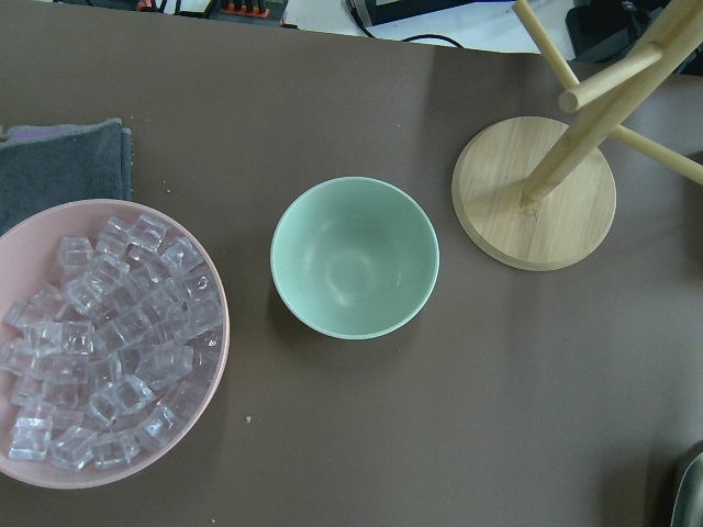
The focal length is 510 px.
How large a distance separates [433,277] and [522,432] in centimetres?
15.5

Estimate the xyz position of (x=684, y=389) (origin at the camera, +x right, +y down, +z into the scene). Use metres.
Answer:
(0.285, 0.110, 0.435)

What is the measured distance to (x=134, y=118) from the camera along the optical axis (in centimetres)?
49.6

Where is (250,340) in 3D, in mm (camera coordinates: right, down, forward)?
(-89, 69, 444)

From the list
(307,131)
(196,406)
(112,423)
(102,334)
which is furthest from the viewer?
(307,131)

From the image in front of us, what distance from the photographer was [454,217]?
1.548ft

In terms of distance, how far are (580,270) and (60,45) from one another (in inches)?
21.88

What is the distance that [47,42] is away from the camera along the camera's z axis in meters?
0.52

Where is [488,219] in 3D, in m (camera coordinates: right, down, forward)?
(0.122, -0.039, 0.459)

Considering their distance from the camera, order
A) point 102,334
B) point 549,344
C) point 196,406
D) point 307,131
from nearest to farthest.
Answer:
point 196,406 → point 102,334 → point 549,344 → point 307,131

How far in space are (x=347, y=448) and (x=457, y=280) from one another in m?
0.17

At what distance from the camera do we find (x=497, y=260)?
0.46m

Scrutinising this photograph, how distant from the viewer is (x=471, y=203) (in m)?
0.46

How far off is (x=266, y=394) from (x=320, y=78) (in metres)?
0.31

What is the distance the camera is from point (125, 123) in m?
0.49

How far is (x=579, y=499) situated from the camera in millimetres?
413

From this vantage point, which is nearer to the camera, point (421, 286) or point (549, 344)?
point (421, 286)

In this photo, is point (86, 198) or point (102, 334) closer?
point (102, 334)

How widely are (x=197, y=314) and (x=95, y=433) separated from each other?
0.362 ft

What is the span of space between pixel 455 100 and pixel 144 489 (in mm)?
447

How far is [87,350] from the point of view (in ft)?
1.31

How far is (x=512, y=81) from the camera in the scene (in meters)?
0.51
